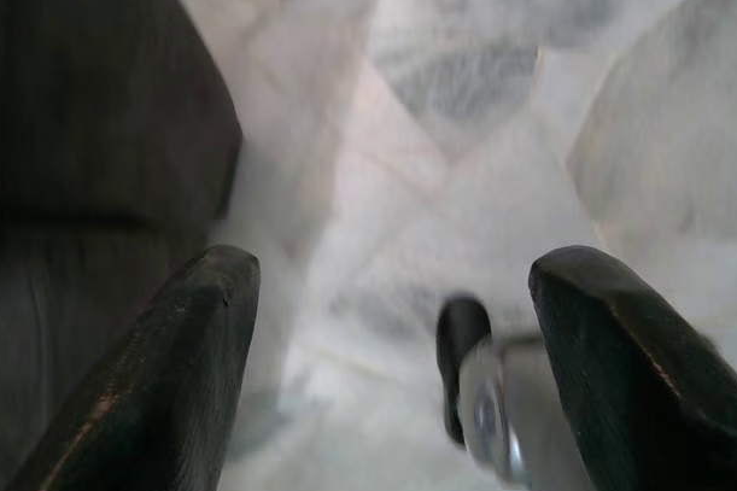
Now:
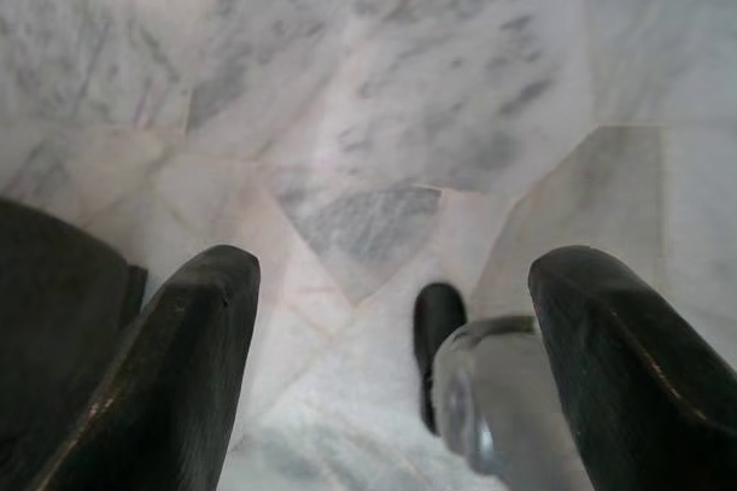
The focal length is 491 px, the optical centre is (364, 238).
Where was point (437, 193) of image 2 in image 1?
[534, 52]
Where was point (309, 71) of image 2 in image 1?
out of view
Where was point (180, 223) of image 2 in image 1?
[274, 87]
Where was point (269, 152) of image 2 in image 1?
[364, 15]
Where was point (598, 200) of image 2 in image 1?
[702, 56]
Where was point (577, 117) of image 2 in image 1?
out of view
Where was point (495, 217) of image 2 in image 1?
[594, 75]
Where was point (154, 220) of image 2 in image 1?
[249, 84]
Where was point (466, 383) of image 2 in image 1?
moved
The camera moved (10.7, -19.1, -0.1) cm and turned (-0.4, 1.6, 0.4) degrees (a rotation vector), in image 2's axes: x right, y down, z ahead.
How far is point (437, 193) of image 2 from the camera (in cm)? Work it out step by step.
Same point in image 1: (534, 52)
Lens distortion: small
Without the rotation = (534, 52) rotated by (0.4, -1.6, -0.4) degrees = (518, 49)
Parallax in y = 49 - 193 = -144 px
Pixels from centre = 49 - 238 = -189 px
Depth = (focal length · move down - pixels from centre · move ahead) / parallax = (491 · (-19.1) - (-189) · (-0.1)) / (-144) = (-9378.1 - 18.9) / (-144) = -9397 / (-144) = 65.3 cm
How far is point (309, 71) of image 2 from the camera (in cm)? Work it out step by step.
Same point in image 1: out of view, so can't triangulate
Depth by eye ≈ 65.8 cm
